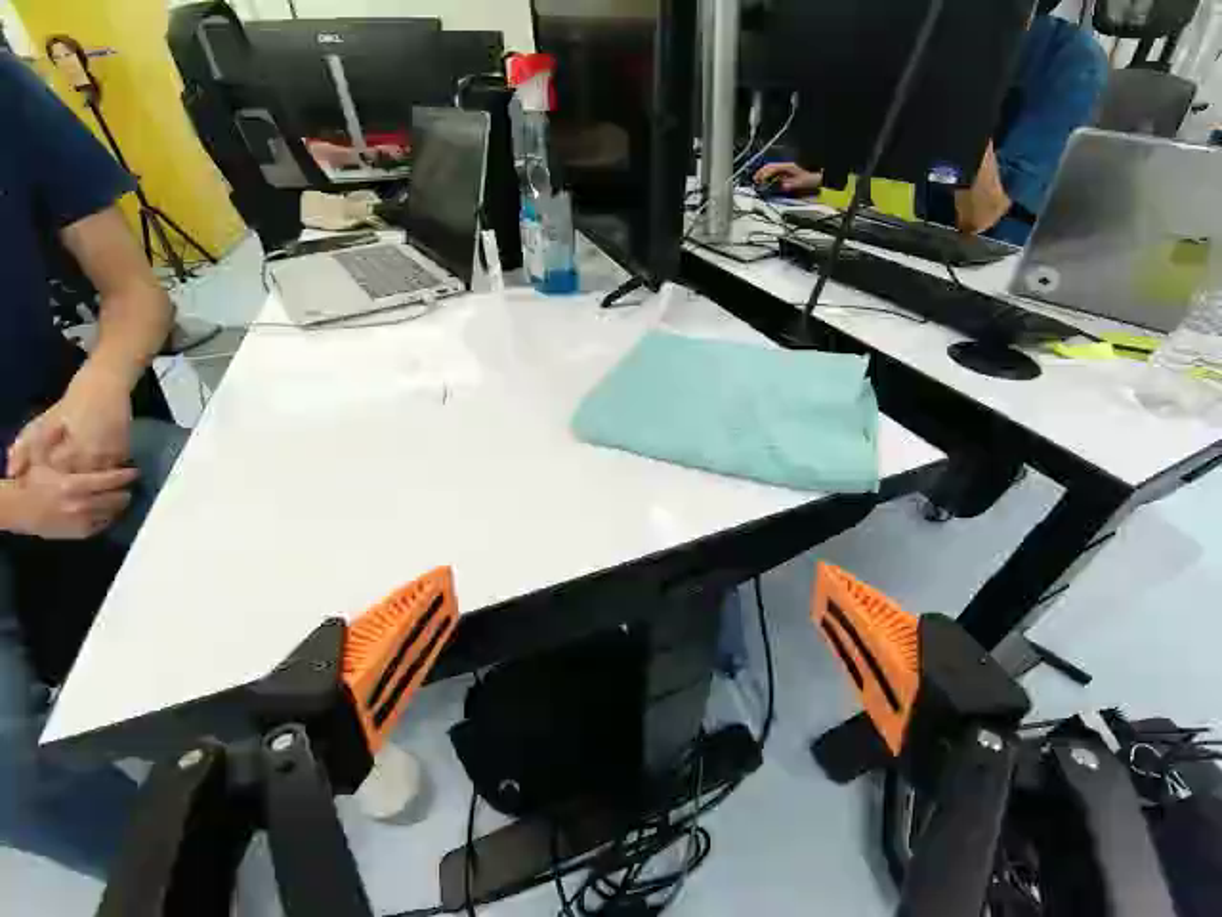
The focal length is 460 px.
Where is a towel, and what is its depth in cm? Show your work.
Position in the image: (736, 411)
Opposite edges: (590, 391), (876, 429)
Size in the image = √((876 - 590)² + (429 - 391)²) = 289 px
True size ≈ 26.2 cm
Depth = focal length · true size / size in the image = 460 · 26.2 / 289 = 41.7 cm
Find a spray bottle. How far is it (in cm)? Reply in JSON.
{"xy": [556, 247], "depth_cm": 63.4}
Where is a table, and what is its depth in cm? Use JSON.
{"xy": [363, 476], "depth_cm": 35.5}
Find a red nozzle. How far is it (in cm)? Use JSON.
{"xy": [535, 83], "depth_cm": 54.3}
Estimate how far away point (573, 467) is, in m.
0.373
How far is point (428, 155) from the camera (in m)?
0.731
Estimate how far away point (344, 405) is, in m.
0.432
